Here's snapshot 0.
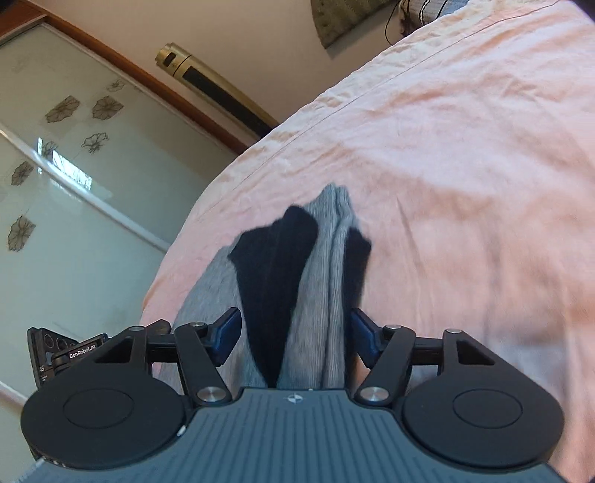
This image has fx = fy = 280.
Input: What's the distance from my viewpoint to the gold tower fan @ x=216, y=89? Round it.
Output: The gold tower fan @ x=216, y=89 sits about 39 inches away.
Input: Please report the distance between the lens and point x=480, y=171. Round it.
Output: Approximately 5 inches.
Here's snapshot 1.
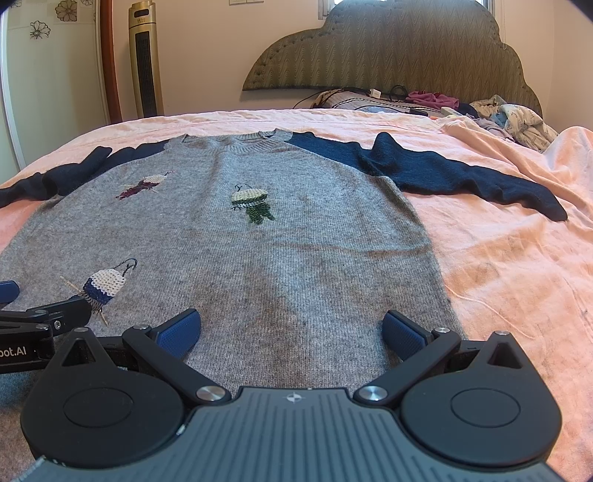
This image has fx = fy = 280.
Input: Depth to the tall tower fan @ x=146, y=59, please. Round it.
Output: Roughly 34 inches from the viewpoint.
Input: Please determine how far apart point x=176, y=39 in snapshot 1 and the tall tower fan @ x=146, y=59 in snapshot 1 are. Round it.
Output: Somewhere around 10 inches.
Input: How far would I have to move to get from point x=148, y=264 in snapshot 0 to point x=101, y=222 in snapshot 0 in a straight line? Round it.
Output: Estimated: 10 inches.
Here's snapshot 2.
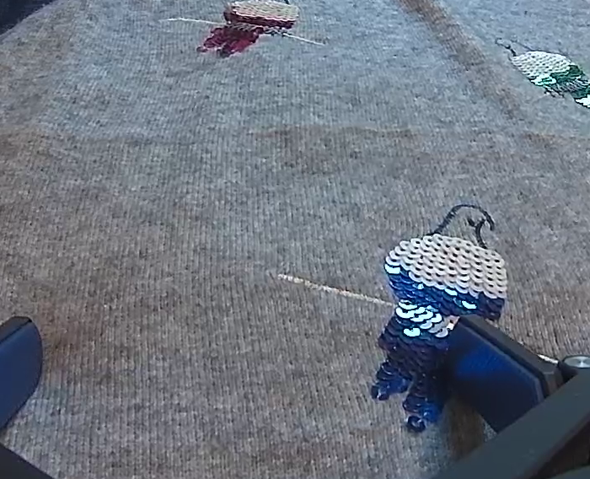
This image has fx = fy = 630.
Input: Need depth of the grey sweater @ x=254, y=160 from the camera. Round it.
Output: 8 inches from the camera.
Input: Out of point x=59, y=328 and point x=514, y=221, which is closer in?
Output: That would be point x=59, y=328.
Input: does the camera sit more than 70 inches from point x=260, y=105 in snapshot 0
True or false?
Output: false
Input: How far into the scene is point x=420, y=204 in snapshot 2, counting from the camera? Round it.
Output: Approximately 7 inches.
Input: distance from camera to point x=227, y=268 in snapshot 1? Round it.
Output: The camera is 7 inches from point x=227, y=268 in snapshot 1.
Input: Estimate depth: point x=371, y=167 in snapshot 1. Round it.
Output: Somewhere near 11 inches.
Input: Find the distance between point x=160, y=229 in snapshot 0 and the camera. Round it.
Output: Close to 40 inches.
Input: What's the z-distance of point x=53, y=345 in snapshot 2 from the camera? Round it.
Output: 6 inches from the camera.
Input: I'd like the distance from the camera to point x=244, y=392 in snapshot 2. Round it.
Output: I'd estimate 5 inches.
